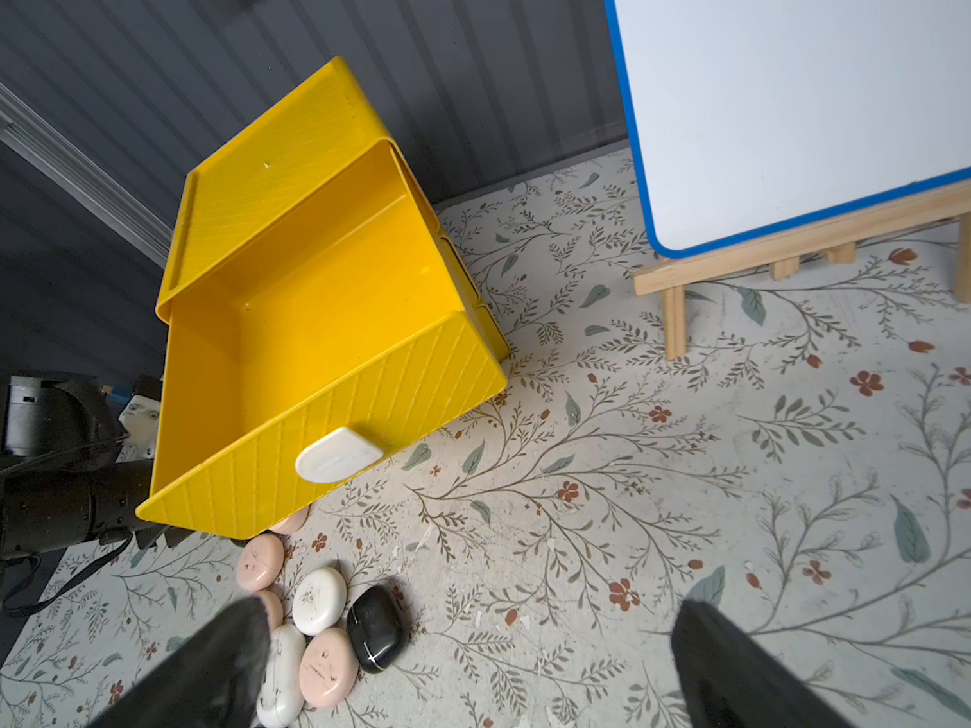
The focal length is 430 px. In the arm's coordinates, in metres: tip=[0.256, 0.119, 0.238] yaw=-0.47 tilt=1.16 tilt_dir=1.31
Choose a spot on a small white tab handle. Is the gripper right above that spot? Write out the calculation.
Small white tab handle: pixel (341, 453)
Spot straight below the gripper: (637, 691)
Gap right in the image: about -0.096 m
Gap up in the image: about 0.083 m
Image right, in the arm's axes = (cos(yaw), sin(yaw)) = (cos(-0.47), sin(-0.47)) = (0.892, -0.453)
Image up, in the arm's axes = (-sin(yaw), cos(yaw)) = (0.453, 0.892)
Move = gap right * image right + gap up * image up = -0.096 * (0.892, -0.453) + 0.083 * (0.453, 0.892) = (-0.048, 0.118) m
New position = tip + move = (0.256, 0.119) + (-0.048, 0.118) = (0.208, 0.237) m
Distance to move = sqrt((-0.048)^2 + 0.118^2) = 0.127 m
Lined up (within 0.02 m)? 0.127 >= 0.02, so no
